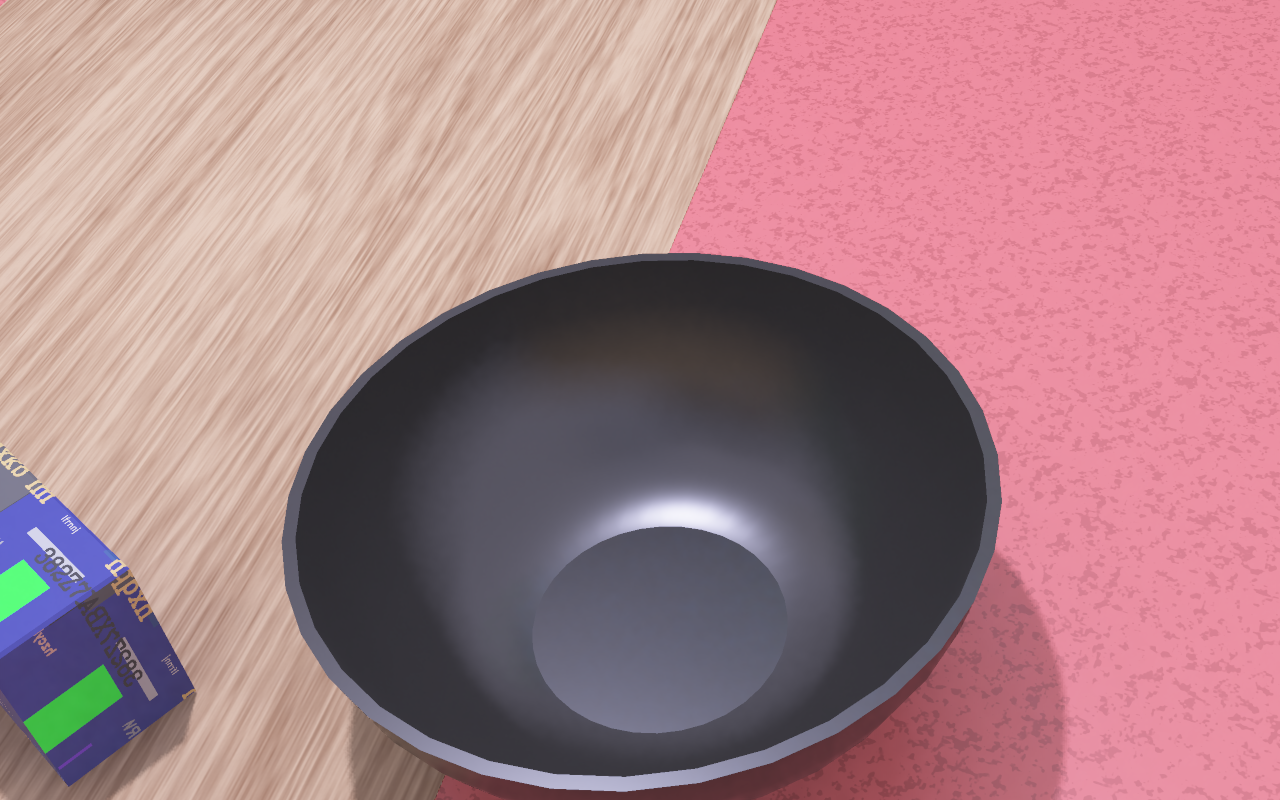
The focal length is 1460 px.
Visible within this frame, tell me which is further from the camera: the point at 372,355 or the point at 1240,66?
the point at 1240,66

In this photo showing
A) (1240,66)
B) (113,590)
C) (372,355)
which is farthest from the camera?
(1240,66)

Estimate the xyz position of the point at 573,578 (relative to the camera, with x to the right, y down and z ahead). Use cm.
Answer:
(-1.7, 4.5, 36.7)

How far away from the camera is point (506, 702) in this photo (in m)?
0.340

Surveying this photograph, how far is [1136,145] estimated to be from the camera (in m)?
0.480

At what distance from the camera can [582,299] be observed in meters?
0.376

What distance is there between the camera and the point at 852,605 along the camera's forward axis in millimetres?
345

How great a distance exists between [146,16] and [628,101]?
0.230m

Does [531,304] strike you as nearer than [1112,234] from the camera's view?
Yes

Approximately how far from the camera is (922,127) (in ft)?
1.642

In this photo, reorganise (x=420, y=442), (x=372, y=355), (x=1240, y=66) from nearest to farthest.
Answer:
(x=420, y=442) < (x=372, y=355) < (x=1240, y=66)

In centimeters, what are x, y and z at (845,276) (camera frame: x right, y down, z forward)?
(6.3, -3.8, 44.8)

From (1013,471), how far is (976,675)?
0.066m

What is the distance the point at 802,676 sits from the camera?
33.7 centimetres

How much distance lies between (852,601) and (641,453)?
7.2 cm

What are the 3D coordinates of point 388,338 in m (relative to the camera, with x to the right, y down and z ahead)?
(-0.077, -0.019, 0.449)

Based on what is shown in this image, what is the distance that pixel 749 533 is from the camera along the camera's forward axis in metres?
0.371

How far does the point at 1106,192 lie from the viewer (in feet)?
1.522

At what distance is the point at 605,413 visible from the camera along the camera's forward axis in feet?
1.263

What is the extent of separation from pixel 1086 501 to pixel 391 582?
176mm

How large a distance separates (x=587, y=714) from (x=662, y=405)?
87mm

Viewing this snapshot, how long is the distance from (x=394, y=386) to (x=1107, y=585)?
0.590 feet
